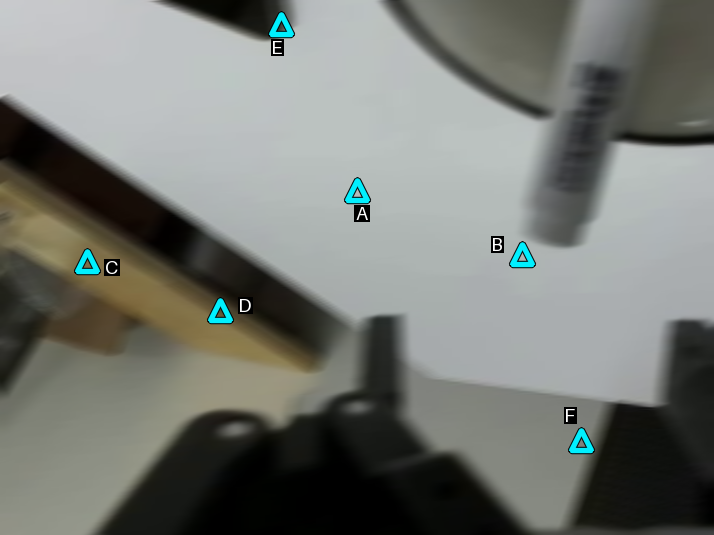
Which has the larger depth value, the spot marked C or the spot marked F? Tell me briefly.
I'd go with the spot marked C.
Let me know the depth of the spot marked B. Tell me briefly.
Roughly 45.9 centimeters.
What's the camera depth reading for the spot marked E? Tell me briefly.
The camera is 34.0 centimeters from the spot marked E.
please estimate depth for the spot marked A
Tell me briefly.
About 47.8 centimeters.
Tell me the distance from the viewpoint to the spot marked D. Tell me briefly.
140.0 centimeters or so.
